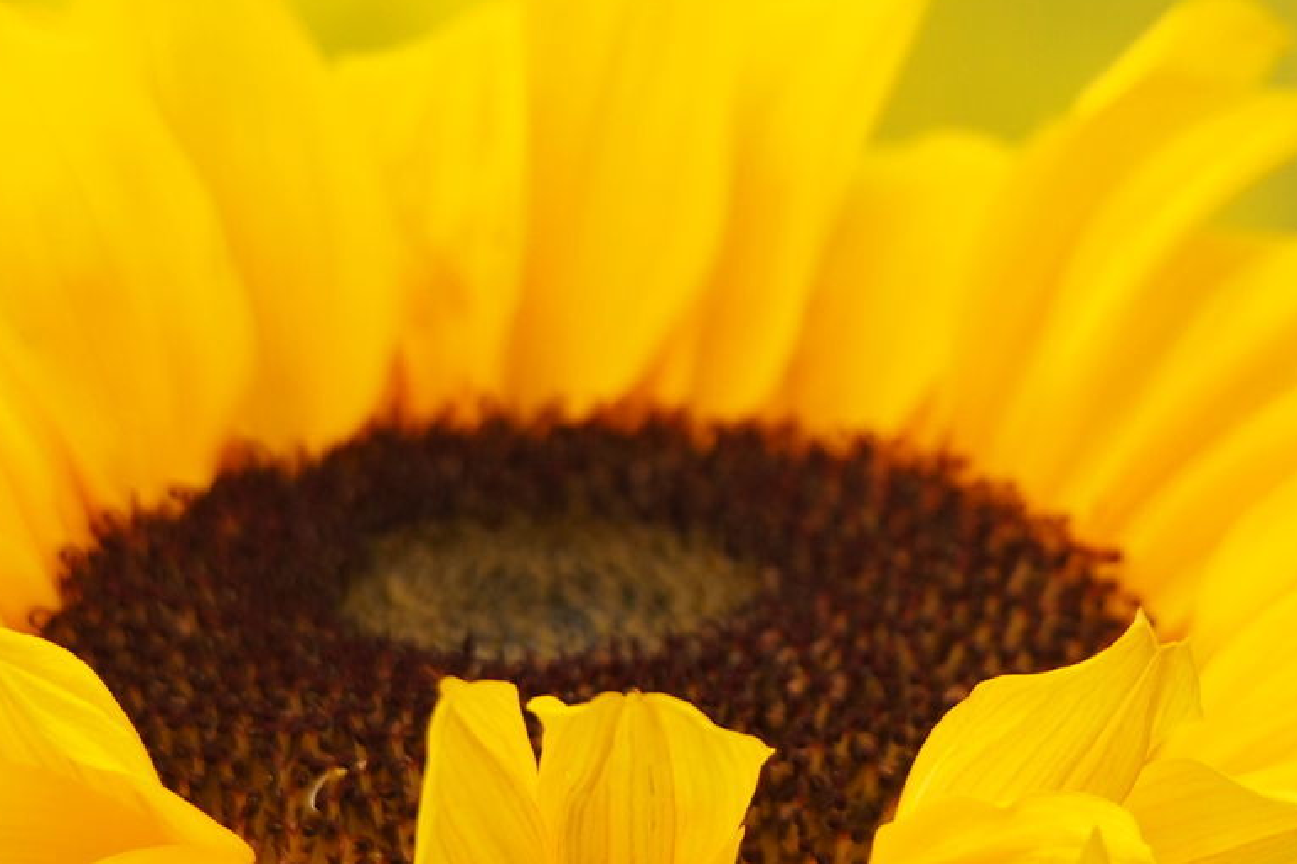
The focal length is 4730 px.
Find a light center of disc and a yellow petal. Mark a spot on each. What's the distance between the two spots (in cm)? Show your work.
Light center of disc: at (543, 586), depth ≈ 36.8 cm
Yellow petal: at (629, 71), depth ≈ 39.3 cm
Difference across the image ≈ 4.1 cm
Depth difference = 39.3 − 36.8 = 2.5 cm
Total distance = √(difference across the image² + depth difference²) = √(4.1² + 2.5²) = 4.8 cm
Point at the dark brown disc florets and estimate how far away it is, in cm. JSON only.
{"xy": [568, 607], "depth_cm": 36.4}
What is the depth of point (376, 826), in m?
0.32
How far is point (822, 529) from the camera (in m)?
0.37
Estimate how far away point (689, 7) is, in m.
0.39
